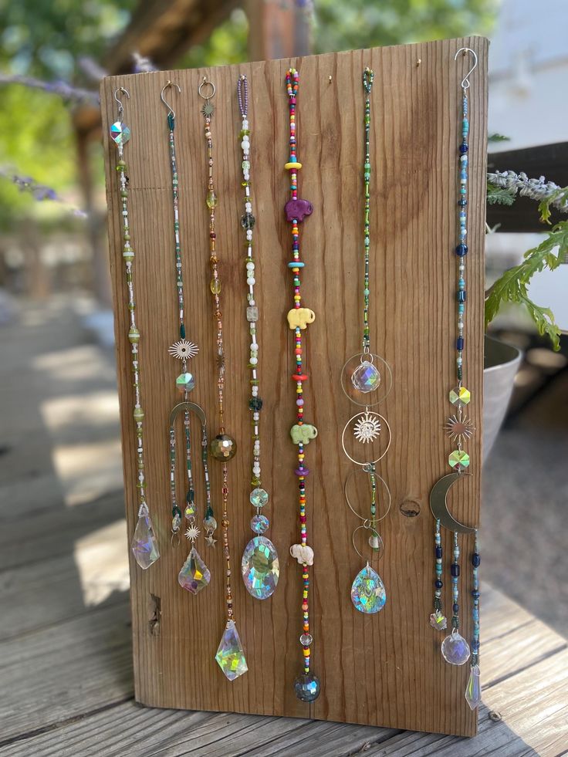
The real-world length of the wooden board comes to approximately 19.9 inches.
The real-world length of the faceted crystal bead at [260, 567] comes to approximately 2.0 inches.
In reality, the gold crescent moon charm at [443, 505] is 1.6 inches wide.
The depth at the wooden board is 26.6 inches.
The breadth of the metal hoop at [353, 508] is about 1.8 inches.
The span of the wooden board from edge to edge is 10.8 inches.
